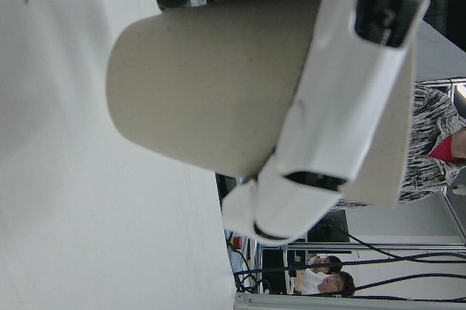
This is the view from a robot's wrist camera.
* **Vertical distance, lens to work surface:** 154 mm.
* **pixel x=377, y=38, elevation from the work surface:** 166 mm.
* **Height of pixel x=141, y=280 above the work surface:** 0 mm.
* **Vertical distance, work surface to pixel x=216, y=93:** 126 mm.
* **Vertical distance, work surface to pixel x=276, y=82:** 144 mm.
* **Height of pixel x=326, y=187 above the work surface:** 156 mm.
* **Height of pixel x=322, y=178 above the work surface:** 155 mm.
